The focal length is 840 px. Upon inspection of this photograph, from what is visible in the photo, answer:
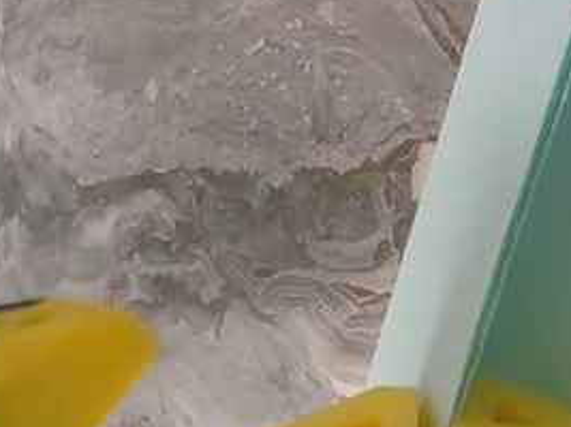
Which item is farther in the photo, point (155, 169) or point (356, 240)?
point (155, 169)

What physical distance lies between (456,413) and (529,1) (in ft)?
0.139

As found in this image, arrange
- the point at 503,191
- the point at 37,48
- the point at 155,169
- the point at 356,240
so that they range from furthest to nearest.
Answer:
the point at 37,48 → the point at 155,169 → the point at 356,240 → the point at 503,191

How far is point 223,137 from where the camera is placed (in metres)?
0.343

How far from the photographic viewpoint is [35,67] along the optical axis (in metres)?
0.501

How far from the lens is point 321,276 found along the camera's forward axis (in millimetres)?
294

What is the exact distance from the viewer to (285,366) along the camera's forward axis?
313 millimetres

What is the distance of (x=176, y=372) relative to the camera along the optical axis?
1.232 ft

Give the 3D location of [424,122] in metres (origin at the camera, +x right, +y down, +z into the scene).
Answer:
(0.043, -0.028, 0.252)

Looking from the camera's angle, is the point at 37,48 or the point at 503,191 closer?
the point at 503,191

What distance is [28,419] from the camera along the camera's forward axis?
22.8cm

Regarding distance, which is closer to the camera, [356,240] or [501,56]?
[501,56]

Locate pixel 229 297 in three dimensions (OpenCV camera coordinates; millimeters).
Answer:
(-20, 32, 341)

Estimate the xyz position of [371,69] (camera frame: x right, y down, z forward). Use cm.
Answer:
(2.8, -4.7, 27.0)

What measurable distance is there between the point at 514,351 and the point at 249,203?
24.3 centimetres

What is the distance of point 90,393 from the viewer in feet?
0.778

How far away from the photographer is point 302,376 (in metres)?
0.305

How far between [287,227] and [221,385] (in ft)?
0.253

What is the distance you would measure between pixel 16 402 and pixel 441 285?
0.161 metres

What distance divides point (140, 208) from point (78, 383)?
0.561 ft

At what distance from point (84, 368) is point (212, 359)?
11.9cm

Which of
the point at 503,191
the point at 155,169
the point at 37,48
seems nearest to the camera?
the point at 503,191

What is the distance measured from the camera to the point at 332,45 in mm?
286
